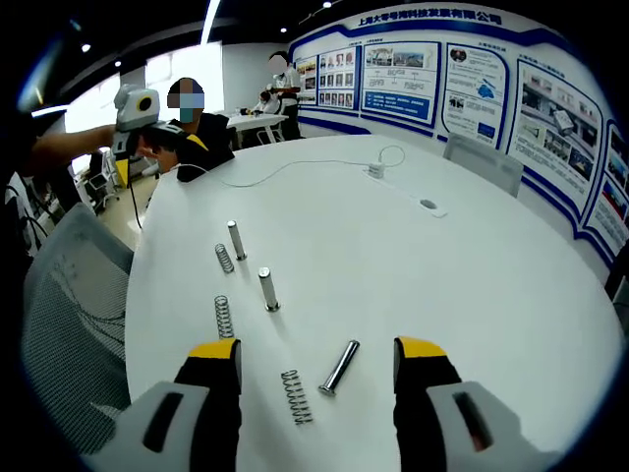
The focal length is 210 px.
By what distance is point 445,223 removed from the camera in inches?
14.19

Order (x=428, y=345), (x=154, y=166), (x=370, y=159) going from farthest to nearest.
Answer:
(x=154, y=166)
(x=370, y=159)
(x=428, y=345)

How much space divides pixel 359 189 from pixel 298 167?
0.204 m

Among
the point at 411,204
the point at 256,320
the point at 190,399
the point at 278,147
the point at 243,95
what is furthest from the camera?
the point at 243,95

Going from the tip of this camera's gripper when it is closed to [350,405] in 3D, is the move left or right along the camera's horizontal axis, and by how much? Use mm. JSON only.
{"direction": "right", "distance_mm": 24}

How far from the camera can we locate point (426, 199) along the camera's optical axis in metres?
0.437

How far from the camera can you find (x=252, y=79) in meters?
3.293

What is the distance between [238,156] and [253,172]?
22.0 cm

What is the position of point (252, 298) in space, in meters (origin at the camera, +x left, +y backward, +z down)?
(0.077, -0.229, 0.064)

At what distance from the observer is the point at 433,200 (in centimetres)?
43.8

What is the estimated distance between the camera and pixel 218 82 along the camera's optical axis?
297.6 centimetres

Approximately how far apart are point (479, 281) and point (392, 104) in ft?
8.514

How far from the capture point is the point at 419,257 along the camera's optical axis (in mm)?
286

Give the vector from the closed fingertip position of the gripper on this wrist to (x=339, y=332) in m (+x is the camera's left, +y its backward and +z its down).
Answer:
(-0.018, -0.072, 0.029)

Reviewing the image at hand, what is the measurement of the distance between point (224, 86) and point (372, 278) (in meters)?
4.866

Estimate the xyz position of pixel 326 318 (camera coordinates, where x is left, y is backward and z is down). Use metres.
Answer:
(-0.009, -0.211, 0.079)

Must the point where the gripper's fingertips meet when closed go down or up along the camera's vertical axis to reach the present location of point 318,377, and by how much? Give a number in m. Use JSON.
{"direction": "down", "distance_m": 0.060}

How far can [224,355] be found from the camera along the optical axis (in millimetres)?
81

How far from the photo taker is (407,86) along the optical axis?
1.701m

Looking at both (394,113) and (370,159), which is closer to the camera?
(370,159)

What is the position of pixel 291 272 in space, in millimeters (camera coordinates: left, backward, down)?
(34, -261, 37)

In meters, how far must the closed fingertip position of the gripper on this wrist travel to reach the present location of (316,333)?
0.077

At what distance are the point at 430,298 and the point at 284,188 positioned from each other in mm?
367

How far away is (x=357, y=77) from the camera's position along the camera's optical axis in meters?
2.216

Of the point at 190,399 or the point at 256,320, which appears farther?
the point at 256,320

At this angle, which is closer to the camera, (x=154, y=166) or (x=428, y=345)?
(x=428, y=345)

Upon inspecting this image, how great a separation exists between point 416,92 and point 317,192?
2.268 meters
